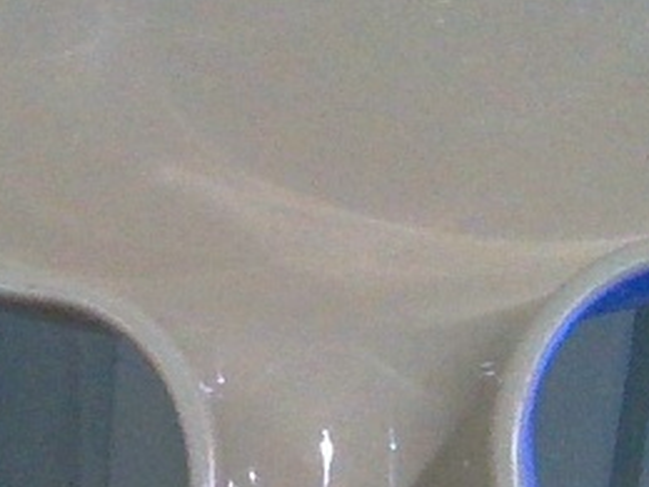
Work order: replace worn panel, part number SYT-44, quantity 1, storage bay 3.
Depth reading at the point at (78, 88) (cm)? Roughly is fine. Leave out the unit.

18

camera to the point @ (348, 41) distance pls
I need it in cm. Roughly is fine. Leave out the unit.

17

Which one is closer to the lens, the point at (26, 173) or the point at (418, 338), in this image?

point at (418, 338)

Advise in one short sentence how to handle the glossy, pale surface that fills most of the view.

Touch it gently with soft, clean pads so that the shiny finish isn't scratched.

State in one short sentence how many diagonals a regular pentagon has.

A regular pentagon has five diagonals.

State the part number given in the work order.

Part number SYT-44

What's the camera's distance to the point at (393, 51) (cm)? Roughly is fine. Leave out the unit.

17

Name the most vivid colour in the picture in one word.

Blue

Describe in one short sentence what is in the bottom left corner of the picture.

It is a dark opening with a rounded corner and a pale rim.

